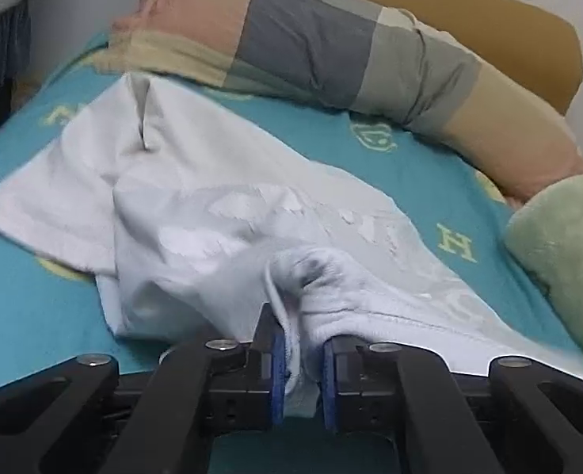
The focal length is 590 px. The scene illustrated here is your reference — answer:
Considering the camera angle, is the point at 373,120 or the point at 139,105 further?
the point at 373,120

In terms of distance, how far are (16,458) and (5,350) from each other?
269mm

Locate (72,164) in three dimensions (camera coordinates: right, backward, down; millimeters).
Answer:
(-171, -436, -54)

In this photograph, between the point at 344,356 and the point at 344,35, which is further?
the point at 344,35

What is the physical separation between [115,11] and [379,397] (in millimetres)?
1180

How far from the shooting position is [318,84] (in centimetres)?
70.1

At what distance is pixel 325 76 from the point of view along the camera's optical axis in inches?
27.54

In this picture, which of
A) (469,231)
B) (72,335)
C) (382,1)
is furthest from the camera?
(382,1)

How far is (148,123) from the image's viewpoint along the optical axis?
48.4 centimetres

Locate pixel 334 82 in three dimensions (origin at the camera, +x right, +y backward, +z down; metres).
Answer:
(0.053, -0.704, -0.189)

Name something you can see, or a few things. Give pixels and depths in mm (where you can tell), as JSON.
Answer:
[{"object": "striped bolster pillow", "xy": [361, 69], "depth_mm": 707}, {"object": "white garment", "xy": [264, 236]}]

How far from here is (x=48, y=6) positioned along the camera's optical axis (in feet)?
3.64

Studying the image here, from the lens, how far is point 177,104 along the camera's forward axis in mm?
492

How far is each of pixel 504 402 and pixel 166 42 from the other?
64.1 centimetres

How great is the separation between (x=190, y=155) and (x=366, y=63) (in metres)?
0.34

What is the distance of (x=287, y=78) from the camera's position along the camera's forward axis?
27.28 inches

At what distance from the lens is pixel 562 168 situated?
73.5 centimetres

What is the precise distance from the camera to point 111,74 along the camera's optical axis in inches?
25.39
